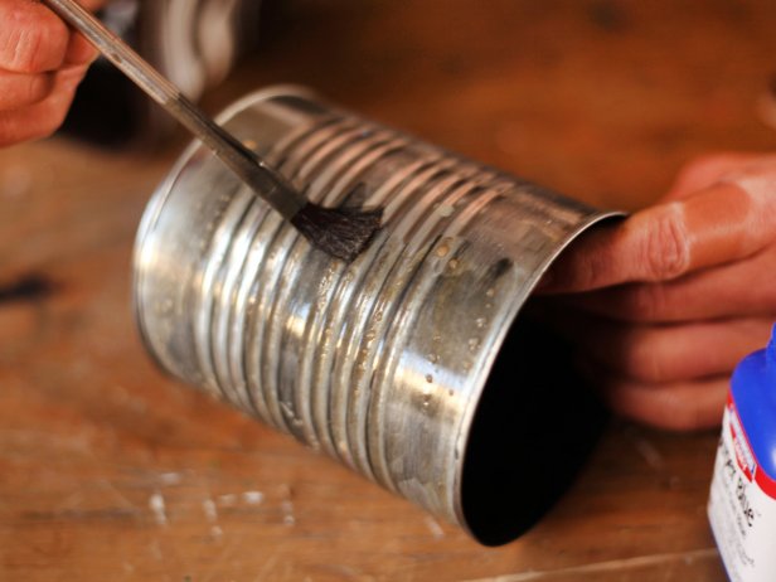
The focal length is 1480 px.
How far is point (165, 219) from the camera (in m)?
0.360
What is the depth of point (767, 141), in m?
0.462
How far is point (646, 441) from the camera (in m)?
0.379
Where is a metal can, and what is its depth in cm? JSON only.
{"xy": [379, 314], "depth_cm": 33.0}
